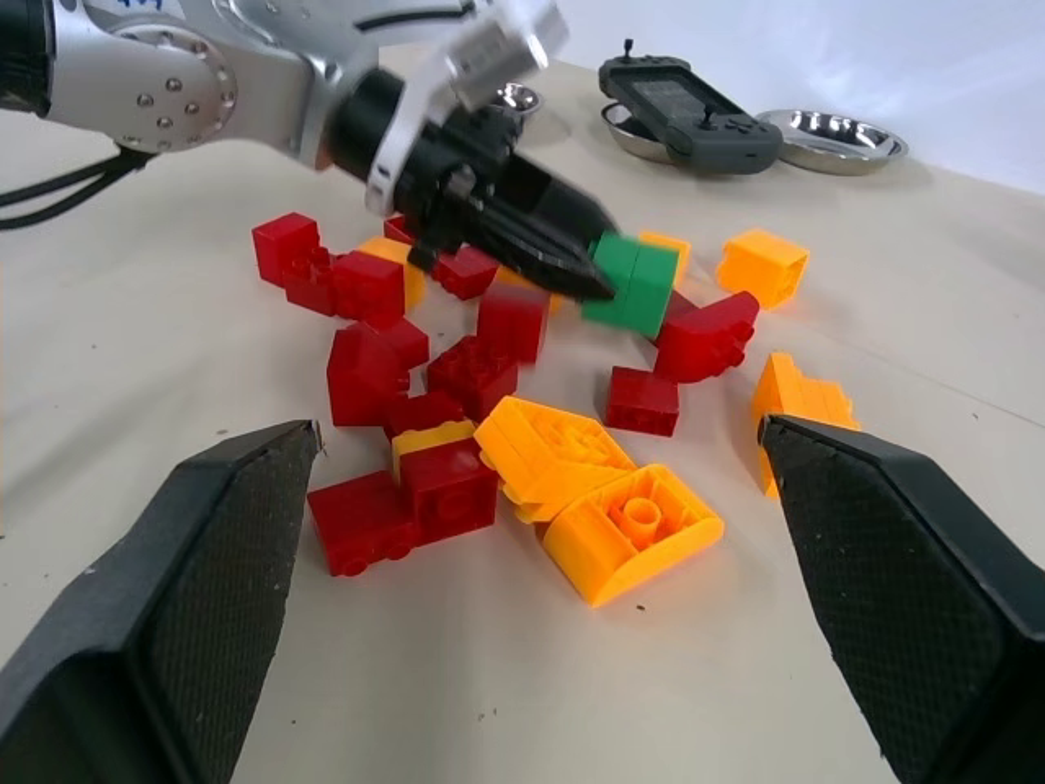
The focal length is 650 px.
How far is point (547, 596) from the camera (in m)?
0.223
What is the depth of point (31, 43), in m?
0.206
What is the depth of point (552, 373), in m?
0.316
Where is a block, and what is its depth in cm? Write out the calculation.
Position in the image: (634, 281)
Endpoints: (616, 327), (641, 240)
Size in the image = √((641 − 616)² + (327 − 240)²) = 91 px
Actual size ≈ 4.2 cm
Depth = focal length × actual size ÷ size in the image = 650 × 4.2 ÷ 91 = 30.0 cm
